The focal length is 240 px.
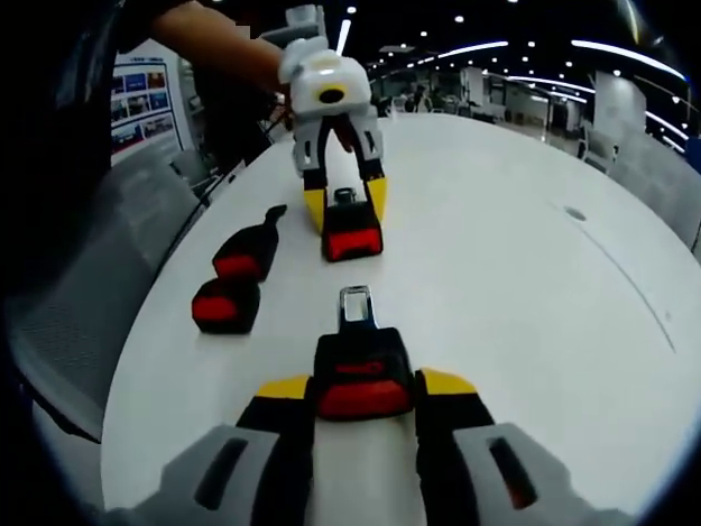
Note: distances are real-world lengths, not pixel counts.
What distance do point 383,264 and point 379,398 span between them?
126mm

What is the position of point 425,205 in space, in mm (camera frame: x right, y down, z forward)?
(93, -71, 278)

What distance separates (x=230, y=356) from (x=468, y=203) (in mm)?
309

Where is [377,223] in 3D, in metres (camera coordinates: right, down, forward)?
(0.023, -0.034, 0.203)

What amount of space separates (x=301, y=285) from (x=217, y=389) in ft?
0.36

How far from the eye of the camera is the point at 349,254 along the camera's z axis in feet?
0.67

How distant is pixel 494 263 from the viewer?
18.6 cm

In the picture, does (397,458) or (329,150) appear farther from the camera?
(329,150)

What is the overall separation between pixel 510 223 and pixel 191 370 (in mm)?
350

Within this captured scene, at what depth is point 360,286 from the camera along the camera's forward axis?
172 millimetres

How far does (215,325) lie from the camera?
0.15 m

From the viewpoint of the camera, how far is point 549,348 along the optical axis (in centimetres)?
11.4

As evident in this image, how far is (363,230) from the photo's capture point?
198mm

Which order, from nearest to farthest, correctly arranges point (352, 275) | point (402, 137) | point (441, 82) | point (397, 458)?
point (397, 458)
point (352, 275)
point (402, 137)
point (441, 82)

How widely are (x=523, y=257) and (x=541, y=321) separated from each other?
0.08m

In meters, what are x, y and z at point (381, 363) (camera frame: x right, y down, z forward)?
(0.015, 0.049, 0.106)

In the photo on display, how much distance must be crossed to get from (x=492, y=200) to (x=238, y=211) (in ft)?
1.27

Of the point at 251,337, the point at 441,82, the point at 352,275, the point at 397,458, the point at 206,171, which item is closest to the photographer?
the point at 397,458

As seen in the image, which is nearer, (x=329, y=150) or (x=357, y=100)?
(x=357, y=100)

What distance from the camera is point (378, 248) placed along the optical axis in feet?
0.68

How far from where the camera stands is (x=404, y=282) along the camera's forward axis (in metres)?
0.18

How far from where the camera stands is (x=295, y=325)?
0.540 feet
